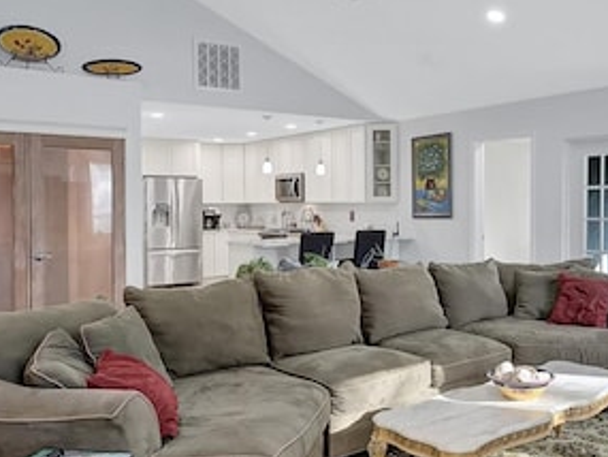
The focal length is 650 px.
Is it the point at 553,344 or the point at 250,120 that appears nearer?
the point at 553,344

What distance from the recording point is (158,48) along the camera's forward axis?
6.58 metres

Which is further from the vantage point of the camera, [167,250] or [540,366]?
[167,250]

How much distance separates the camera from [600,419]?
371 centimetres

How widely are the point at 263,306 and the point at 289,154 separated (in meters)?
5.71

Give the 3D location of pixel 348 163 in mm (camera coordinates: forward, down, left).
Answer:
(8341, -839, -602)

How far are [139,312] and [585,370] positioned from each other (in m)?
2.29

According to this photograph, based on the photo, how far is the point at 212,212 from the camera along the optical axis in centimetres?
1024

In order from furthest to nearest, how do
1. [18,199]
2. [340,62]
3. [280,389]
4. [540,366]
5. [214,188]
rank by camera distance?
[214,188] > [340,62] > [18,199] > [540,366] > [280,389]

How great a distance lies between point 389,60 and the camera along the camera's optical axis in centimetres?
656

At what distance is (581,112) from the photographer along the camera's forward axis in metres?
5.81

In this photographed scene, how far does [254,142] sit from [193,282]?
2800 millimetres

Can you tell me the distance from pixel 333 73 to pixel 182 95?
1.67 m

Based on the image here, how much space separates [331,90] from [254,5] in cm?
153

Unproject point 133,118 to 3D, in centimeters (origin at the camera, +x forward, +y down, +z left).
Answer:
(618, -100, 150)

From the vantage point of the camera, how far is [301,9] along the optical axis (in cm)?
619

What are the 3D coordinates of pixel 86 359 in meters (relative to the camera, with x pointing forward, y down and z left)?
(2.85, 0.53, 0.87)

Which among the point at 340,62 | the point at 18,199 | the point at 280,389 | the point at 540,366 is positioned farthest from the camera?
the point at 340,62

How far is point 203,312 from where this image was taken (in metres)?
3.46

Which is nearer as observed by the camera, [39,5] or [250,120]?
[39,5]

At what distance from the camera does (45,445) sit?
7.59 ft

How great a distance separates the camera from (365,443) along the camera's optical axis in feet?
10.7

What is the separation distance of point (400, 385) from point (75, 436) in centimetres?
166
